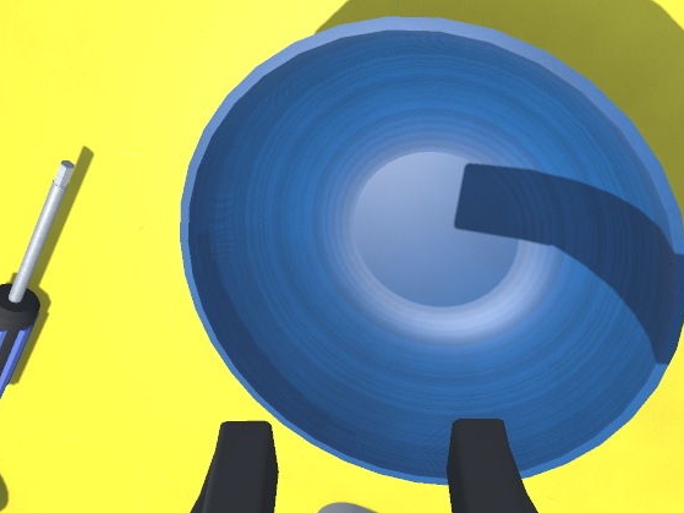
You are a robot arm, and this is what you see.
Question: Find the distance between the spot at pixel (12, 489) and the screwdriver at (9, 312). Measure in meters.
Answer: 0.159

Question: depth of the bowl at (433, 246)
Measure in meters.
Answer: 0.218

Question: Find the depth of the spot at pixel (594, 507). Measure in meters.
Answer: 0.247

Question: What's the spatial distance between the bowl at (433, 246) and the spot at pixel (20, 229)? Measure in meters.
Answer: 0.191

